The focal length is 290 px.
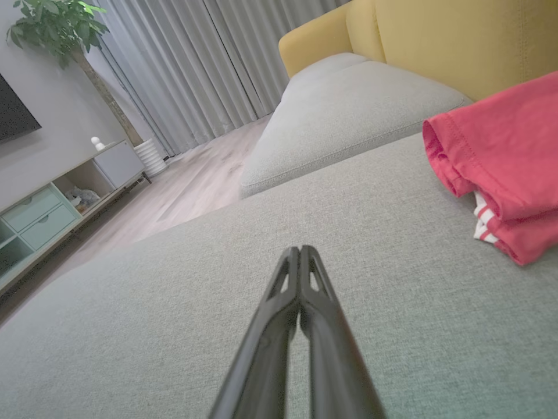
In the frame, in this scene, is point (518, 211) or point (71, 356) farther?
point (71, 356)

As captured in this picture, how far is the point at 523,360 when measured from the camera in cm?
12.4

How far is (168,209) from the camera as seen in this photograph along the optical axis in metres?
1.993

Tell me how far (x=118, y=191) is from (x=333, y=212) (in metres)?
2.758

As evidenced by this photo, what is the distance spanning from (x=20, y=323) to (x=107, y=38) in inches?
154.04

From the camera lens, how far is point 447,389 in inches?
5.11

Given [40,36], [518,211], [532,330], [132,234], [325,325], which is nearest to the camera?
[325,325]

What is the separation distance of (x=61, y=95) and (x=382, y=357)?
354.0 cm

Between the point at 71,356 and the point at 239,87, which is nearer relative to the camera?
the point at 71,356

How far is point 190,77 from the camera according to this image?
3.489 m

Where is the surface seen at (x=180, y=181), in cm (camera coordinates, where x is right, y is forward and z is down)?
(-84.5, 255.5, -23.9)

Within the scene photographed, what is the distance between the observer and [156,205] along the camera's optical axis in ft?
7.260

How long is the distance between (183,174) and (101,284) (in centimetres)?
240.6

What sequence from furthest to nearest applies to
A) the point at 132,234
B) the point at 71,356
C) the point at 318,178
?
the point at 132,234
the point at 318,178
the point at 71,356

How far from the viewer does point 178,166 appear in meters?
3.189

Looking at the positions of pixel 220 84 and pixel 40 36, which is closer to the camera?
pixel 40 36

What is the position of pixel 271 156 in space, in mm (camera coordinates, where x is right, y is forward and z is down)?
(-16, 691, -123)

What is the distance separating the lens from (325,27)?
236.5 cm

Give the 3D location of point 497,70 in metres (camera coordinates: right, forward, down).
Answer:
(0.390, 0.498, -0.250)

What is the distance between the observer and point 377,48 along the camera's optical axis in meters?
1.445

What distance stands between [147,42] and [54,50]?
0.925m

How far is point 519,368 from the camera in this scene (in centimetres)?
12.3

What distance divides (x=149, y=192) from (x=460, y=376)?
2.899 metres
